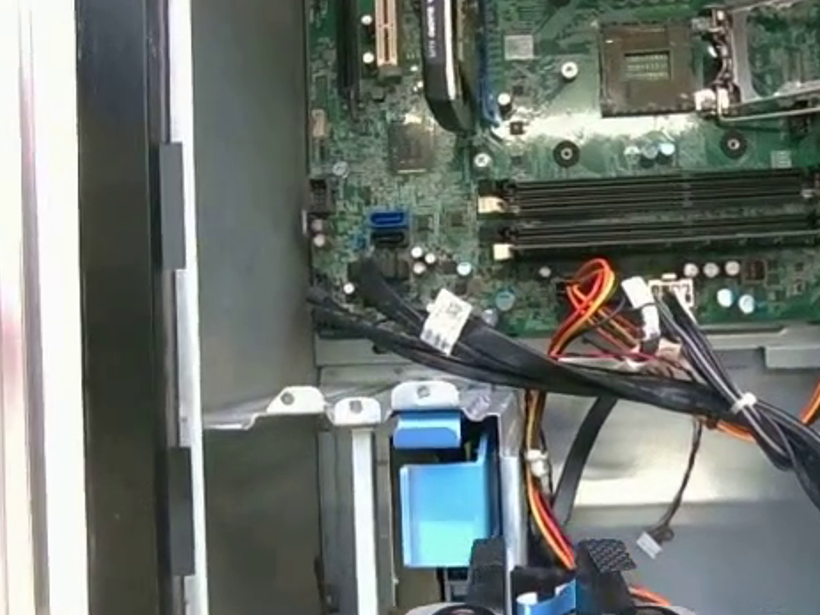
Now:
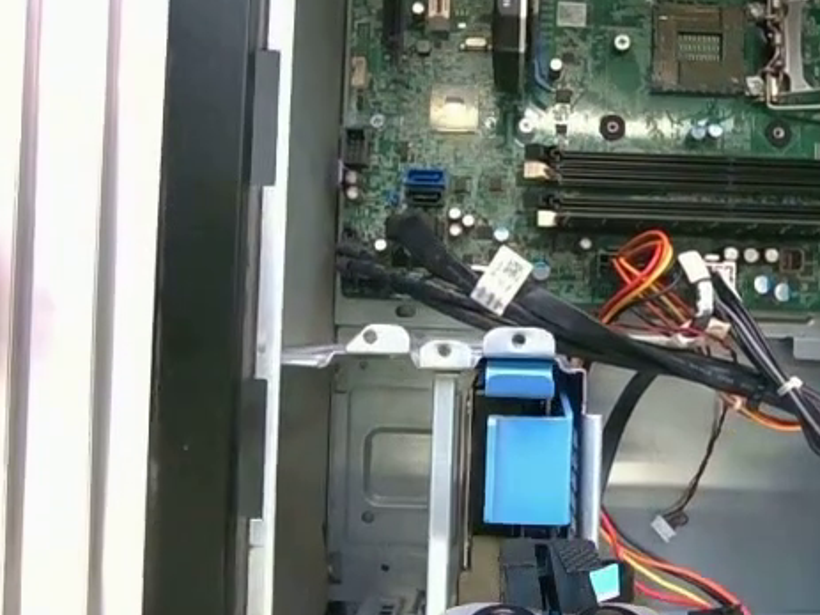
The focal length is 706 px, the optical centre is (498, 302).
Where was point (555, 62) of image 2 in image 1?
[503, 97]
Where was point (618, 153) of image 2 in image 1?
[574, 179]
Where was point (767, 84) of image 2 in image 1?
[718, 97]
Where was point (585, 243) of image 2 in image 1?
[544, 272]
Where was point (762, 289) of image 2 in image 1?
[726, 303]
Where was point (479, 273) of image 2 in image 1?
[425, 315]
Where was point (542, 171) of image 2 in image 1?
[496, 205]
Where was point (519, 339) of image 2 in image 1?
[424, 391]
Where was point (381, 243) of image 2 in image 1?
[349, 287]
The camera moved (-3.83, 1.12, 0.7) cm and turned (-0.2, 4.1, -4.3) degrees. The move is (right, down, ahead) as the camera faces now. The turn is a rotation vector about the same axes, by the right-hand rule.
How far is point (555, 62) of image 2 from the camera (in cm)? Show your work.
Match in image 1: (503, 97)
Lens distortion: small
Without the rotation = (503, 97) rotated by (0.2, -4.1, 4.3) degrees = (468, 93)
Disparity in x = 468 - 555 = -87 px
Pixels from centre = 468 - 498 = -30 px
Depth = (focal length · move right - pixels from centre · move ahead) / disparity = (706 · (-3.83) - (-30) · 0.7) / (-87) = (-2703.98 - (-21)) / (-87) = -2682.98 / (-87) = 30.8 cm
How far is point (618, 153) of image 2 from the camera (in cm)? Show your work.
Match in image 1: (574, 179)
Lens distortion: small
Without the rotation = (574, 179) rotated by (0.2, -4.1, 4.3) degrees = (532, 181)
Disparity in x = 532 - 618 = -86 px
Pixels from centre = 532 - 498 = 34 px
Depth = (focal length · move right - pixels from centre · move ahead) / disparity = (706 · (-3.83) - 34 · 0.7) / (-86) = (-2703.98 - 23.8) / (-86) = -2727.78 / (-86) = 31.7 cm
